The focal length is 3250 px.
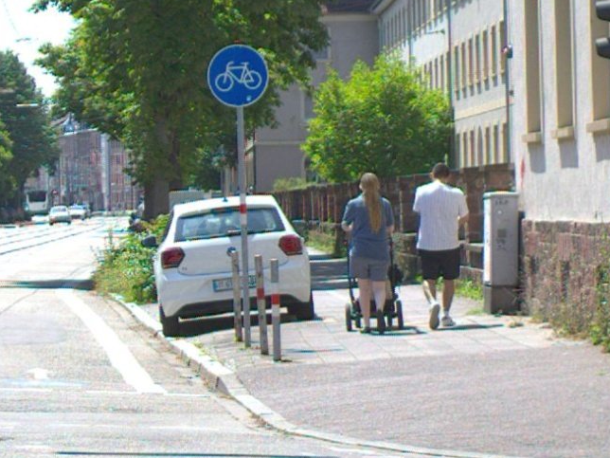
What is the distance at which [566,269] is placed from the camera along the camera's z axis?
105 feet

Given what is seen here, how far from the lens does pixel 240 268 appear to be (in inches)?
1399

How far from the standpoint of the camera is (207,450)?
20.1 metres

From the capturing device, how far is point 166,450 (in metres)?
19.9

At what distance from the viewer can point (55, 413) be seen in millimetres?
23492

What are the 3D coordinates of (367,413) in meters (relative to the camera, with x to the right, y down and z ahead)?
(0.45, 1.33, 23.52)

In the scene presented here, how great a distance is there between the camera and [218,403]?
25.3 m

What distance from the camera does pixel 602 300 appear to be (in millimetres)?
29486

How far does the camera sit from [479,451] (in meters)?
20.4

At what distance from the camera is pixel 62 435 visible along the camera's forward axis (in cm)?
2120
